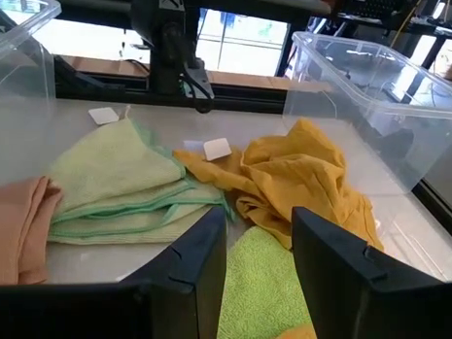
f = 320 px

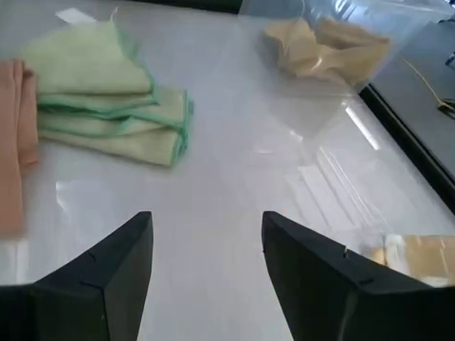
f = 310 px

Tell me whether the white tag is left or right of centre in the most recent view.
left
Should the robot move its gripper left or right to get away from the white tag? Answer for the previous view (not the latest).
right
